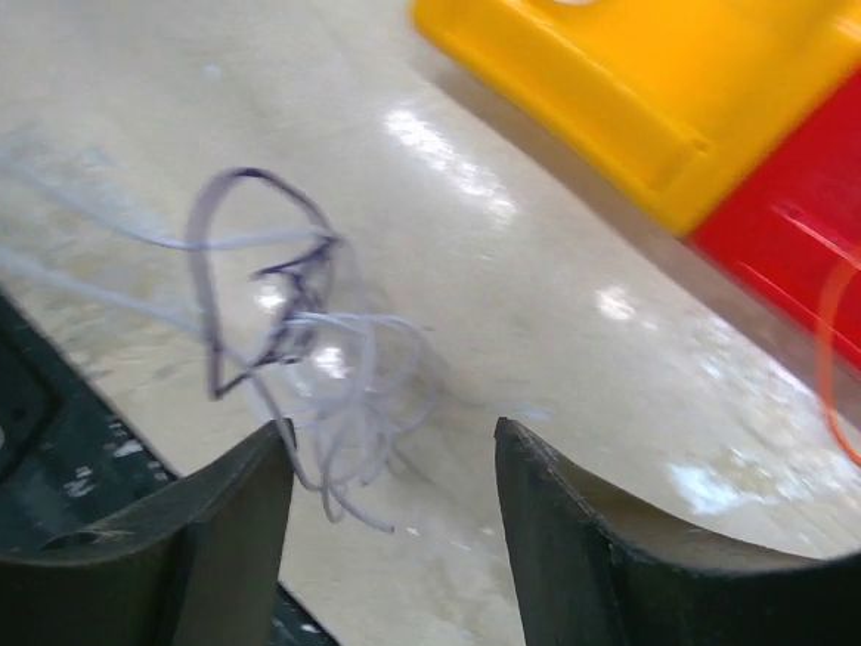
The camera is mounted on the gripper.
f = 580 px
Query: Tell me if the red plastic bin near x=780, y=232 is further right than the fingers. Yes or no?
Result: Yes
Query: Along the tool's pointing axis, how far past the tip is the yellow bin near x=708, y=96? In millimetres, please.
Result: 119 millimetres
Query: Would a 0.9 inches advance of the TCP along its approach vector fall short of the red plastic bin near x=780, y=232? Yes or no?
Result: Yes
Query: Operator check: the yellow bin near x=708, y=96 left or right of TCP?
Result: Right
